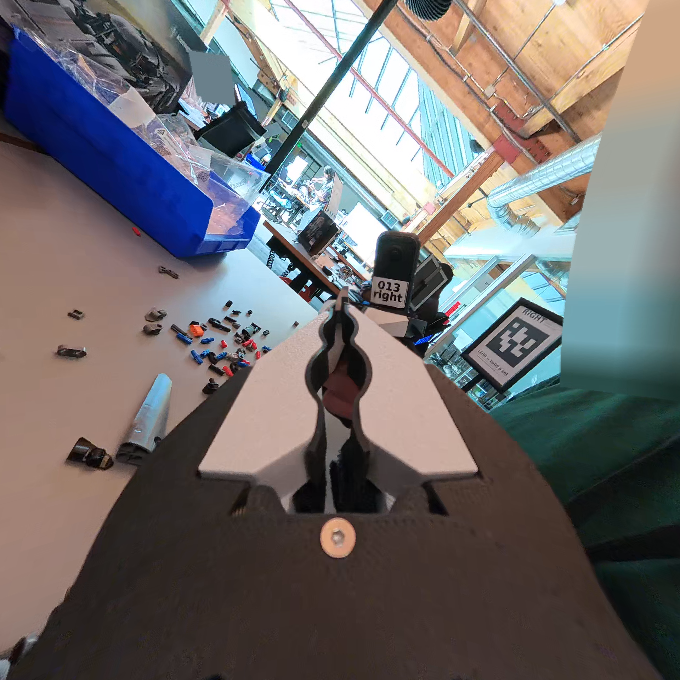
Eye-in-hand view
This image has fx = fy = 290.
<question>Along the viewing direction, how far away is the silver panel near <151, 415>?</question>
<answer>20.0 cm.</answer>
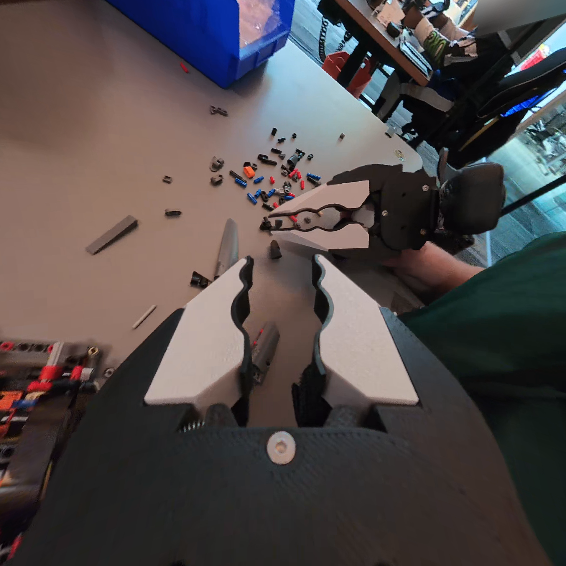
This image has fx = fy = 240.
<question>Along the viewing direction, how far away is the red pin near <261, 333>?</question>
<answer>23.5 cm.</answer>
